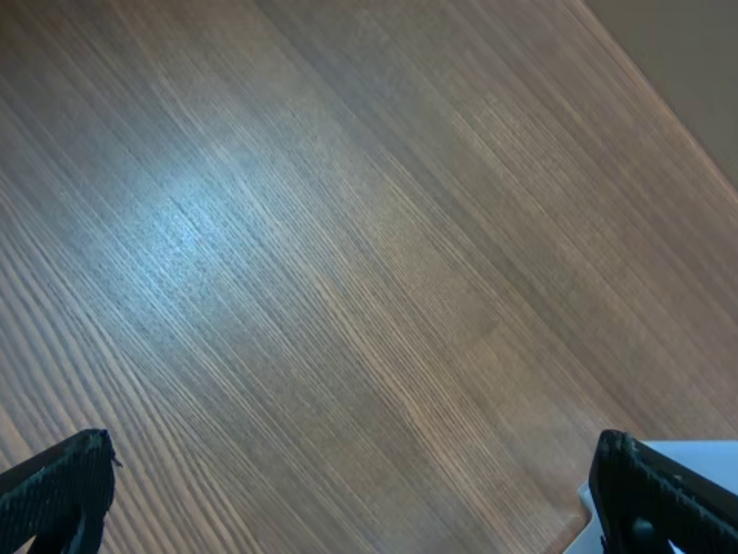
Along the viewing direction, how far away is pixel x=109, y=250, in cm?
Estimated at 32.4 cm.
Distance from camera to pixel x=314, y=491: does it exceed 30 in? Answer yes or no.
No.
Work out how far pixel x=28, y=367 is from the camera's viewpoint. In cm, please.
Pixel x=28, y=367 sits about 29.7 cm away.
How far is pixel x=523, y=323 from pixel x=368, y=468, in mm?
About 158 mm.
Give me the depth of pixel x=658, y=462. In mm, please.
I'd say 79 mm.
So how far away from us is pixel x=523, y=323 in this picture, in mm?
It's roughly 383 mm from the lens.
